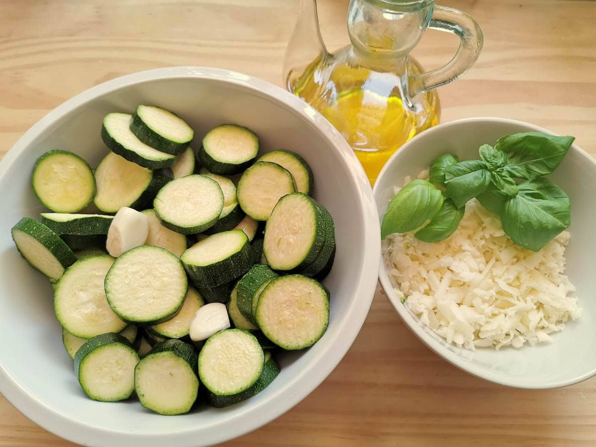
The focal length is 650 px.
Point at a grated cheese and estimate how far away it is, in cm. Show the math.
Pixel: (483, 283)
Edges: (385, 258), (580, 310)
Apparent size = √((580 − 385)² + (310 − 258)²) = 202 px
True size ≈ 11.1 cm
Depth = focal length × true size / apparent size = 650 × 11.1 / 202 = 35.7 cm
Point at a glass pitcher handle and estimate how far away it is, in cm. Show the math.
Pixel: (462, 53)
Edges: (413, 96), (467, 14)
Apparent size = √((467 − 413)² + (96 − 14)²) = 98 px
True size ≈ 5.5 cm
Depth = focal length × true size / apparent size = 650 × 5.5 / 98 = 36.5 cm
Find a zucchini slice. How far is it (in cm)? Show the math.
Pixel: (86, 298)
Edges: (83, 256), (87, 337)
Apparent size = √((87 − 83)² + (337 − 256)²) = 81 px
True size ≈ 4.2 cm
Depth = focal length × true size / apparent size = 650 × 4.2 / 81 = 33.7 cm
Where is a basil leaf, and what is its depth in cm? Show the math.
Pixel: (533, 153)
Edges: (495, 148), (568, 149)
Apparent size = √((568 − 495)² + (149 − 148)²) = 73 px
True size ≈ 4.0 cm
Depth = focal length × true size / apparent size = 650 × 4.0 / 73 = 35.6 cm
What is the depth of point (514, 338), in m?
0.350
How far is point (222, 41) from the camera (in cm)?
46.3
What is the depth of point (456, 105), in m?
0.447
